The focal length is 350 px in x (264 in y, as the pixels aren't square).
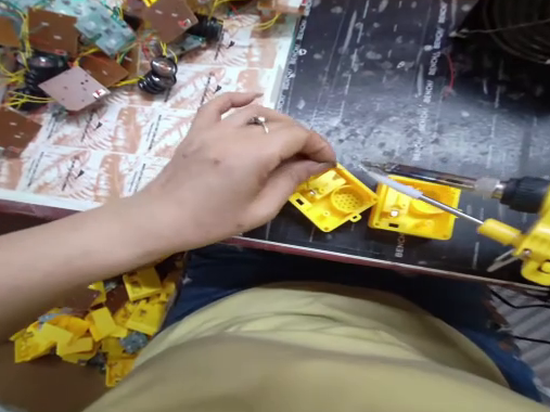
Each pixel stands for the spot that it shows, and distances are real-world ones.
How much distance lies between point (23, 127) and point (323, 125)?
233 millimetres

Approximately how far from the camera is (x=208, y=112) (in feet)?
0.64

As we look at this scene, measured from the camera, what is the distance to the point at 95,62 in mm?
246

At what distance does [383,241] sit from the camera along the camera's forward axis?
0.24 m

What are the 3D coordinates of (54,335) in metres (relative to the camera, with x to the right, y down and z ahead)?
(-0.286, 0.220, 0.449)

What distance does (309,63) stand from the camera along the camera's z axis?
256 mm

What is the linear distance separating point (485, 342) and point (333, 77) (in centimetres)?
36.0

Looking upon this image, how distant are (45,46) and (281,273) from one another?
0.41 meters

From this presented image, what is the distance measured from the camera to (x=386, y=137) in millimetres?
244

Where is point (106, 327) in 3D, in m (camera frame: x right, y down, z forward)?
(-0.223, 0.209, 0.461)

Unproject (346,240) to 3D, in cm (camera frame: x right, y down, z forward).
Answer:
(4.7, 2.9, 23.8)

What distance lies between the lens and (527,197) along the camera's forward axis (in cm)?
14.7

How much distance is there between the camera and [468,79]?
246 millimetres

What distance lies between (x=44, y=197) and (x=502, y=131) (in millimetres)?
338

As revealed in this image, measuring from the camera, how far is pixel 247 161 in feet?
0.50

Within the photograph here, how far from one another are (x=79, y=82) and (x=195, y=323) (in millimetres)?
290

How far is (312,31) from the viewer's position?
26.0cm
